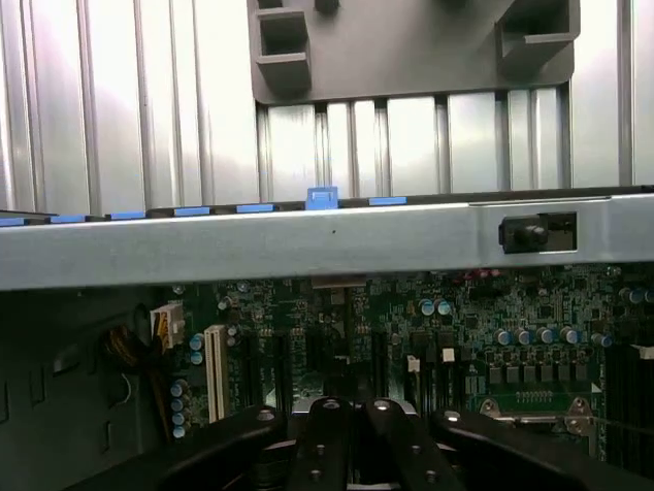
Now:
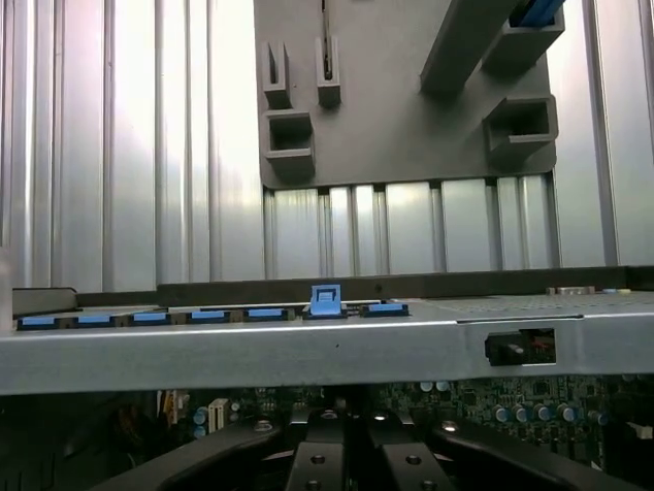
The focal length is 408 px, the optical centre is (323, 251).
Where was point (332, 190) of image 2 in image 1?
[330, 106]
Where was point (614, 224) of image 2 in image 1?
[632, 142]
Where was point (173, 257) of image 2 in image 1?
[163, 182]
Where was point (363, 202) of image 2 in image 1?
[363, 120]
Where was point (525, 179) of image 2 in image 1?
[538, 93]
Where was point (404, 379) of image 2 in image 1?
[409, 269]
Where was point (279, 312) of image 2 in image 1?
[269, 207]
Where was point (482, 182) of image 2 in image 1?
[491, 96]
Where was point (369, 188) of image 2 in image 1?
[370, 103]
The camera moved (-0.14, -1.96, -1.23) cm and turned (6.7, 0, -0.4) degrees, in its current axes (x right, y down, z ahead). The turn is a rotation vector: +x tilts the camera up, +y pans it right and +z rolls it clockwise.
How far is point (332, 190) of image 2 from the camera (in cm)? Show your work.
In image 1: (330, 106)
Lens distortion: small
Corrected for the turn = (330, 106) rotated by (-6.7, 0, 0.4) degrees = (331, 158)
Shift in y = 158 - 190 = -32 px
Pixels from centre = 158 - 251 = -93 px
Depth = (focal length * move down - pixels from centre * move ahead) / shift = (408 * (-1.96) - (-93) * (-1.23)) / (-32) = (-799.68 - 114.39) / (-32) = -914.07 / (-32) = 28.6 cm
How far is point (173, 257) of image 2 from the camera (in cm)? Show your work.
In image 1: (163, 182)
Lens distortion: small
Corrected for the turn = (163, 182) rotated by (-6.7, 0, 0.4) degrees = (165, 229)
Shift in y = 229 - 257 = -28 px
Pixels from centre = 229 - 251 = -22 px
Depth = (focal length * move down - pixels from centre * move ahead) / shift = (408 * (-1.96) - (-22) * (-1.23)) / (-28) = (-799.68 - 27.06) / (-28) = -826.74 / (-28) = 29.5 cm
